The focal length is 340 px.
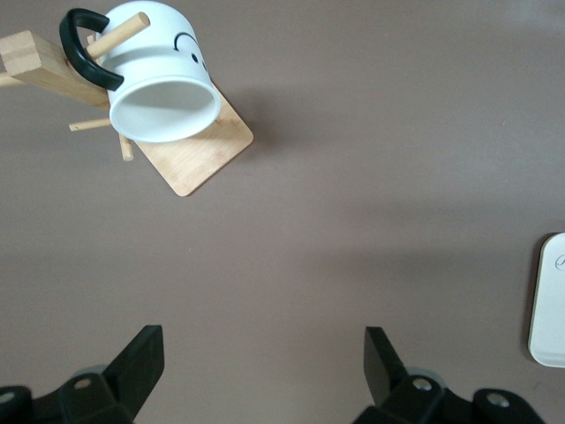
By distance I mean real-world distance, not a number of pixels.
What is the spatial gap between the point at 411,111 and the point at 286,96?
20.0 centimetres

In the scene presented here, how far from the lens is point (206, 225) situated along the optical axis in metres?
0.58

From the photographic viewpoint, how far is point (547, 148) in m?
0.53

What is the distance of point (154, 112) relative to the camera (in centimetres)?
32.7

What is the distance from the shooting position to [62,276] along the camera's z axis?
1.967 ft

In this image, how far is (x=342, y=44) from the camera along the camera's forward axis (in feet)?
1.75

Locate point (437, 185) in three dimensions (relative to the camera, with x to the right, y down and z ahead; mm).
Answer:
(244, -48, 547)

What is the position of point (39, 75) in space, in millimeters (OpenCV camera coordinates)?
(-174, -99, 239)

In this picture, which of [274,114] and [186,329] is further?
[186,329]

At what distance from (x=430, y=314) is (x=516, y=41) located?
448mm

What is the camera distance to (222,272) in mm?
582

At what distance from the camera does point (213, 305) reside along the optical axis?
23.18 inches

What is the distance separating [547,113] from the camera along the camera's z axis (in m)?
0.53

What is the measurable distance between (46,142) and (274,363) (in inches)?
21.43

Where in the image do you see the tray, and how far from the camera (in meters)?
[550, 301], 0.553 meters

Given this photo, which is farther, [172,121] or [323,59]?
[323,59]

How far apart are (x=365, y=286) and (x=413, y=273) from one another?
0.08 metres

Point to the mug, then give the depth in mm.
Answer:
(164,84), 290 mm
